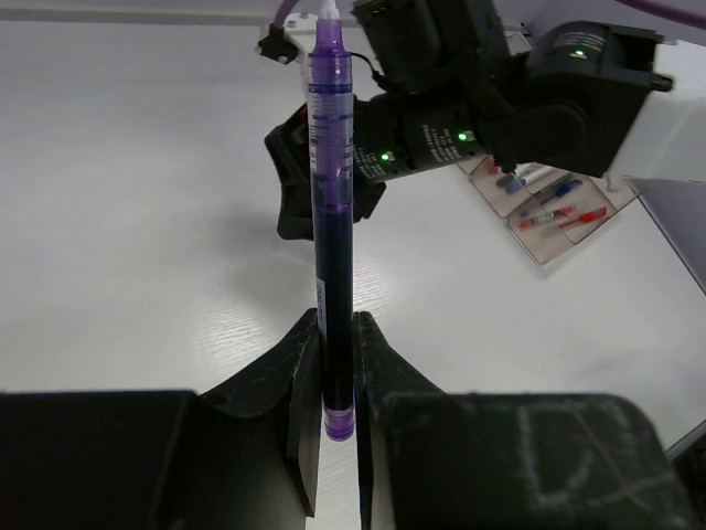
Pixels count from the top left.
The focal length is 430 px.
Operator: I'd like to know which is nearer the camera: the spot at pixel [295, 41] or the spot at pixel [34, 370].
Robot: The spot at pixel [295, 41].
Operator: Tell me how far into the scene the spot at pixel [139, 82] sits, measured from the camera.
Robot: About 18.9 inches.
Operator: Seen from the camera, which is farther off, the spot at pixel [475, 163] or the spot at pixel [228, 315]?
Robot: The spot at pixel [475, 163].
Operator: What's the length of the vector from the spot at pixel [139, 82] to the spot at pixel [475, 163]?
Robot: About 16.7 inches.
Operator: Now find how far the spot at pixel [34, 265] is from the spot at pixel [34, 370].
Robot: About 3.6 inches.
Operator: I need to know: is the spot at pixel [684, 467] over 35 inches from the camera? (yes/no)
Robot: No.
